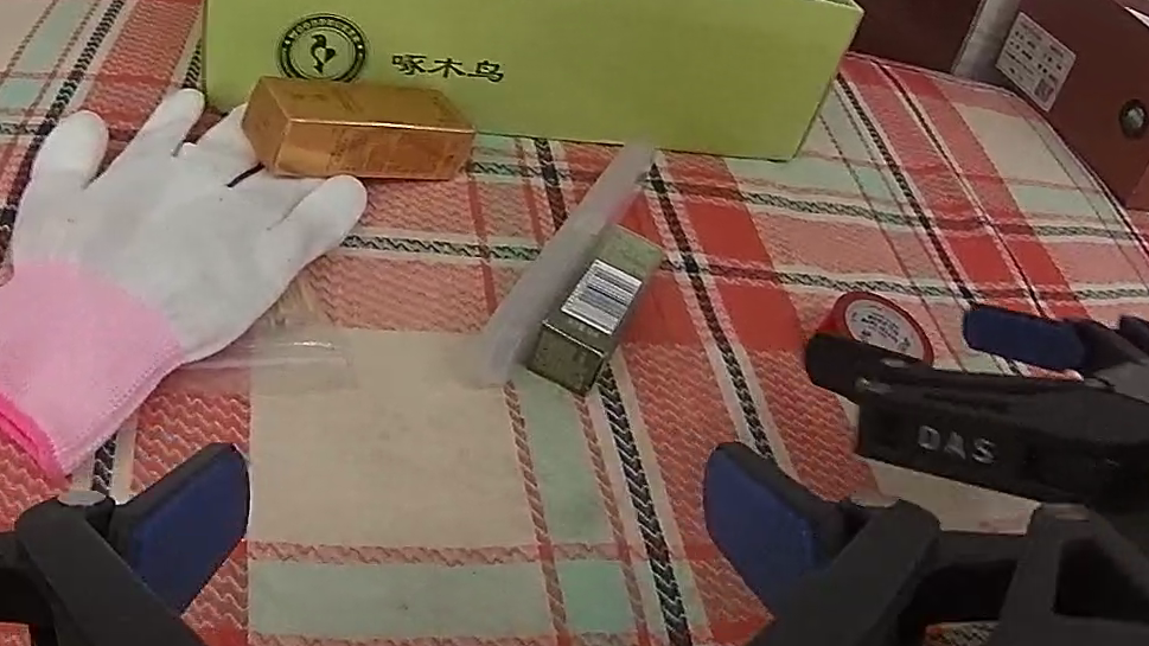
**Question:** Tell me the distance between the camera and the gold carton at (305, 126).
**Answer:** approx. 29.4 cm

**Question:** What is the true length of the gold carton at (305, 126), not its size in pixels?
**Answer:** approx. 8.7 cm

